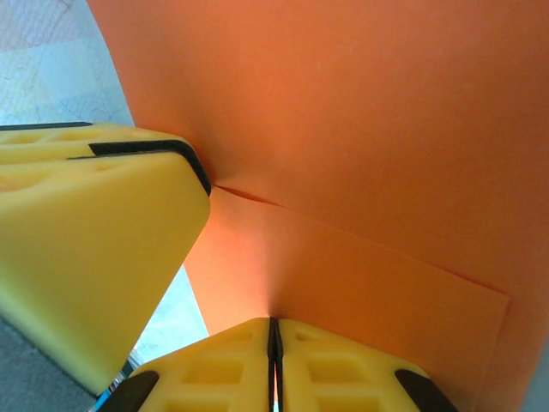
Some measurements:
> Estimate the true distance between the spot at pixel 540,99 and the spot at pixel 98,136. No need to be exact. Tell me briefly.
Straight line: 8 centimetres.
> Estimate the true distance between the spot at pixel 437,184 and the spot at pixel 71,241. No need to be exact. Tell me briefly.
Straight line: 5 centimetres.
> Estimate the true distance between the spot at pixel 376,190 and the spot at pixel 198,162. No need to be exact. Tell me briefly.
Straight line: 4 centimetres.
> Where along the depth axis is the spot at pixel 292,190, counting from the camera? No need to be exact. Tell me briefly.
Maybe 6 centimetres.
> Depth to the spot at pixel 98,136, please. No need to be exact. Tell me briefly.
About 8 centimetres.
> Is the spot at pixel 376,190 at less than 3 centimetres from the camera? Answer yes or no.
no
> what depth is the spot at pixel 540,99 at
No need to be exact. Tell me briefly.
Roughly 3 centimetres.
